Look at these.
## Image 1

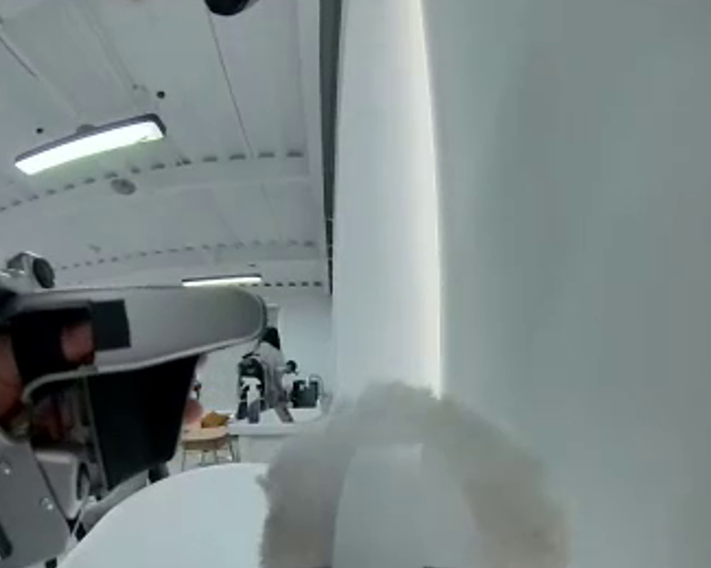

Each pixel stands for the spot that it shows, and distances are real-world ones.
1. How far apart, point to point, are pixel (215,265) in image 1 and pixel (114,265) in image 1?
1.47 metres.
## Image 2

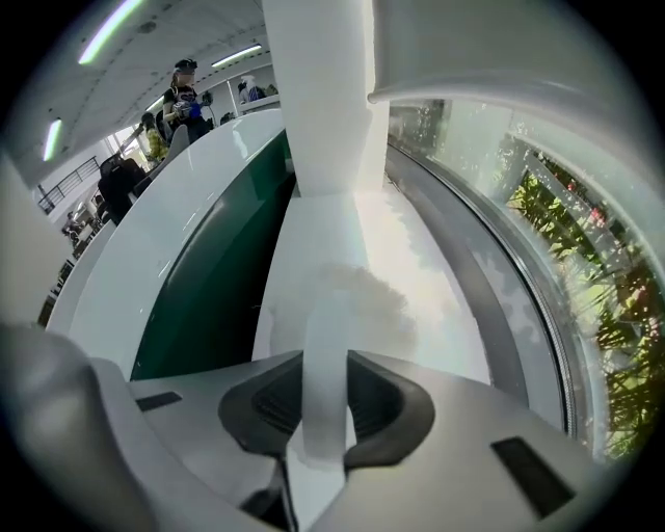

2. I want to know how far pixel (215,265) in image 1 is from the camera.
4.54 metres.
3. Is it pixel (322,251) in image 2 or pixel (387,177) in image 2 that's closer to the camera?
Pixel (322,251) in image 2.
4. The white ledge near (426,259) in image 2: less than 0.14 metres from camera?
No.
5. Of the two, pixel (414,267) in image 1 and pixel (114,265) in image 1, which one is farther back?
Pixel (114,265) in image 1.
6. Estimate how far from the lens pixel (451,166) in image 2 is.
0.29 metres.
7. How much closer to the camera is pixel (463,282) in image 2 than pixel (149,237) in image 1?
3.74 metres.
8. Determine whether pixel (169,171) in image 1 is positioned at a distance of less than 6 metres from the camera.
Yes.
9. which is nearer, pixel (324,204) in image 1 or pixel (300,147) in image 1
Pixel (300,147) in image 1.
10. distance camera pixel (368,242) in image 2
0.23 metres.
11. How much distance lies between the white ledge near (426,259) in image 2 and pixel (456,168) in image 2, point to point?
0.28 metres.
